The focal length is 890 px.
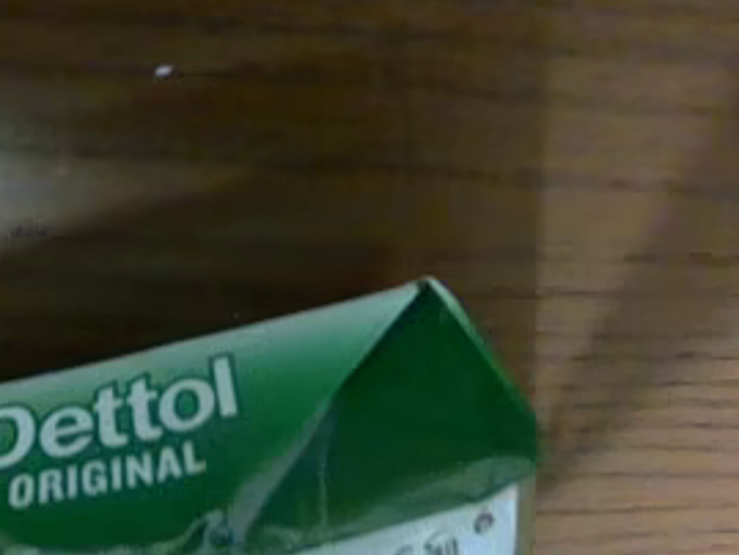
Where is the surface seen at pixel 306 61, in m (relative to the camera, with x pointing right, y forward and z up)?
(-0.005, 0.065, 0.015)

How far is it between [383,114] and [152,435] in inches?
1.17

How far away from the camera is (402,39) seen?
67mm

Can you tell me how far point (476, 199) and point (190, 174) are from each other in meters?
0.02

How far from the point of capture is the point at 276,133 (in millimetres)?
68

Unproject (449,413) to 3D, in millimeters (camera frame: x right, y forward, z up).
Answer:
(5, 64, -10)

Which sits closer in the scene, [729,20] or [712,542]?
[729,20]

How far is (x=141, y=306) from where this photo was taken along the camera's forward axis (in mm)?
75

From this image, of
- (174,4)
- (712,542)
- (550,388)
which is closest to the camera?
(174,4)

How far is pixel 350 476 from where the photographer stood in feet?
0.20

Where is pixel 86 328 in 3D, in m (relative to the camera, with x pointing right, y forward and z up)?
(-0.024, 0.074, -0.004)

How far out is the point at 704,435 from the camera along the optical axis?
0.11m

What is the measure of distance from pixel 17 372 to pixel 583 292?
5.2 cm

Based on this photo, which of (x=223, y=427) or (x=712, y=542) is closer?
(x=223, y=427)

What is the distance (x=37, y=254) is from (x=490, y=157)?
0.122 ft

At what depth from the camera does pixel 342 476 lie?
6.1cm

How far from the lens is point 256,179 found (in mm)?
70

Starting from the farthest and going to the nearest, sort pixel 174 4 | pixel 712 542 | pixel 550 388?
pixel 712 542, pixel 550 388, pixel 174 4

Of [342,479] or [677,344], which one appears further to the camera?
[677,344]

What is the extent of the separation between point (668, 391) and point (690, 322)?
1.0cm

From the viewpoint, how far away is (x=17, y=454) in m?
0.06

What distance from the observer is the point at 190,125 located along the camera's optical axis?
0.215 feet

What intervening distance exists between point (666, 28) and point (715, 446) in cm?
5.7
